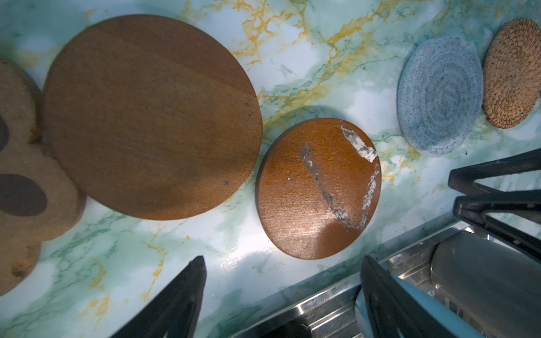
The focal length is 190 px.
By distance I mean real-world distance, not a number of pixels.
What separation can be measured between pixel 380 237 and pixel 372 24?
18.3 centimetres

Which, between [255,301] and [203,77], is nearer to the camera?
[203,77]

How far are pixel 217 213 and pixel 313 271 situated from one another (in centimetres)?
10.3

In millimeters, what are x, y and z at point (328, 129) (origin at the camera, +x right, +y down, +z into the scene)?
(44, -28, 137)

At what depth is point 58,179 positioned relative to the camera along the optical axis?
0.111 meters

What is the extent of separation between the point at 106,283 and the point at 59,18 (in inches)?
5.77

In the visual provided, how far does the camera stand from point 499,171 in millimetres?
121

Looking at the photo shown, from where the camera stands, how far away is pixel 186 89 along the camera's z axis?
4.38 inches

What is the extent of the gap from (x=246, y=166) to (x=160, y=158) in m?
0.051

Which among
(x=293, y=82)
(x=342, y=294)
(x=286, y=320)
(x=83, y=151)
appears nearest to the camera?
(x=83, y=151)

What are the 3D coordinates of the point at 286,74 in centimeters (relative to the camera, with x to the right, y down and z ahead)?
(1.2, -6.3, 13.2)

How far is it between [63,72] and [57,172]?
49 millimetres

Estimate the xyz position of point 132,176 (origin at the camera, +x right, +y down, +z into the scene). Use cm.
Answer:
(-7.9, 0.3, 11.5)

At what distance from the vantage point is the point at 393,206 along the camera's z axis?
187 mm

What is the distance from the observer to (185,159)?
120 millimetres

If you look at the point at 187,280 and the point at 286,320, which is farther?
the point at 286,320

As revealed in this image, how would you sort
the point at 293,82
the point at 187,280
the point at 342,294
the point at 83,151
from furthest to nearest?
the point at 342,294 > the point at 293,82 > the point at 83,151 > the point at 187,280

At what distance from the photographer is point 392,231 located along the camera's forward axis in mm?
194

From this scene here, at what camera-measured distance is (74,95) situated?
102 mm

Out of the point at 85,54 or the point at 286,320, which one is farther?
the point at 286,320

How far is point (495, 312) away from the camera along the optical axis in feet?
0.547

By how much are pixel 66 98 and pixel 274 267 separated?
0.169 m

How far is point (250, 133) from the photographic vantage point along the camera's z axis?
0.410 feet
